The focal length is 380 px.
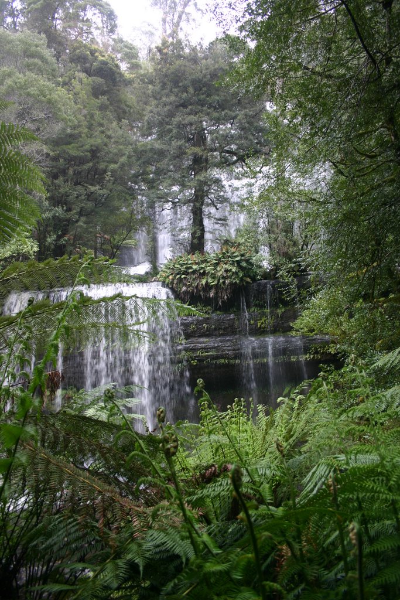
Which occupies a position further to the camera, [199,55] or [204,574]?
[199,55]

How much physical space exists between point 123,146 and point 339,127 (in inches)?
435

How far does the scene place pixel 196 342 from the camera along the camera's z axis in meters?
8.61

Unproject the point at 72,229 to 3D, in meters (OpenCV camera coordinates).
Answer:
(-4.35, -2.39, 12.84)

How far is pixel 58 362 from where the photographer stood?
8164 millimetres

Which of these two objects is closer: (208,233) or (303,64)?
(303,64)

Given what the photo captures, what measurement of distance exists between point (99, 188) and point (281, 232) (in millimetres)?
6925

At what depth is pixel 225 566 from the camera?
58cm

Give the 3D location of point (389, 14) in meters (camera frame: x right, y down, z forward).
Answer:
(1.84, -2.77, 3.66)

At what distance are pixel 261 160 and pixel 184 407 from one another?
5309mm

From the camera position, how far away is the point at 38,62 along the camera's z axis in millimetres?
13898

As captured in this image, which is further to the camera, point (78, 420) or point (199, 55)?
point (199, 55)

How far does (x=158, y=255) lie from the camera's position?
16.0m

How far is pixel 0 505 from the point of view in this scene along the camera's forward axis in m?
0.92

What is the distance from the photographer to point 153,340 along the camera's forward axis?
1.70 meters

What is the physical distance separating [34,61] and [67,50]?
5543mm

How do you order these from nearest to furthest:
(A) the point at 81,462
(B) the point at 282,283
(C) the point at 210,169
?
(A) the point at 81,462 → (B) the point at 282,283 → (C) the point at 210,169

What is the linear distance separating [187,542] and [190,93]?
45.1 ft

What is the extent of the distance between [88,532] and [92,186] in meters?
13.9

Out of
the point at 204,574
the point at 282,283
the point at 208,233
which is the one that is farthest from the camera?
the point at 208,233

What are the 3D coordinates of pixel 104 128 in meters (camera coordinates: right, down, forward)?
(-3.59, -6.47, 14.17)

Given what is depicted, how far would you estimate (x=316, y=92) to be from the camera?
13.9 feet

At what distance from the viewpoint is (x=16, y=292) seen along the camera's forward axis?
1.76 meters
